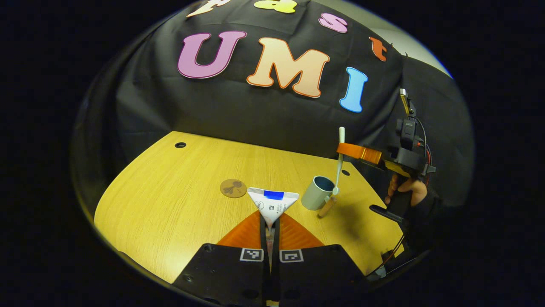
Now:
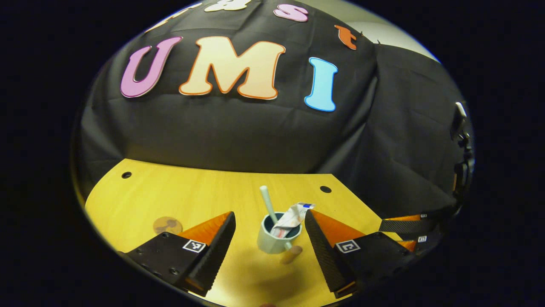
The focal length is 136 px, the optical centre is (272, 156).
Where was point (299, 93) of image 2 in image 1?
[336, 95]
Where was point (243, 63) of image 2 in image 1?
[298, 67]
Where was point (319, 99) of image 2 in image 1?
[351, 102]
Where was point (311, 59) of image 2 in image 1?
[348, 69]
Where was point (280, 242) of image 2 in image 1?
[322, 196]
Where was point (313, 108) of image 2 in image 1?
[345, 108]
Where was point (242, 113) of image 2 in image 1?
[294, 105]
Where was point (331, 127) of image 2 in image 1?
[356, 124]
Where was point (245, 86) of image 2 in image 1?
[298, 85]
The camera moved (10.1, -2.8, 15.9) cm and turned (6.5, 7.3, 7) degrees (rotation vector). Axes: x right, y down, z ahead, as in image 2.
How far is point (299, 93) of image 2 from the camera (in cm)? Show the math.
Match in image 1: (336, 95)
Lens distortion: too large to triangulate
Estimated depth ≈ 47.5 cm
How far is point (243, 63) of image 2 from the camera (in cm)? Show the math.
Match in image 1: (298, 67)
Lens distortion: too large to triangulate
Estimated depth ≈ 36.5 cm
